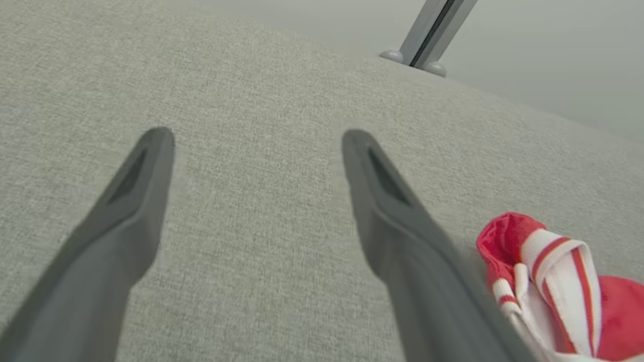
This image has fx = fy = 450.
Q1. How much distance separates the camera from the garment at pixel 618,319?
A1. 0.241 m

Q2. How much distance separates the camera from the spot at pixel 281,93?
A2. 0.316 m

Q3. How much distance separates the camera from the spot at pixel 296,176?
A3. 0.261 m

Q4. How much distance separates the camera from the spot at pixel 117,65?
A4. 0.277 m

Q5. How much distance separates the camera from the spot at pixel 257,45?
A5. 0.363 m

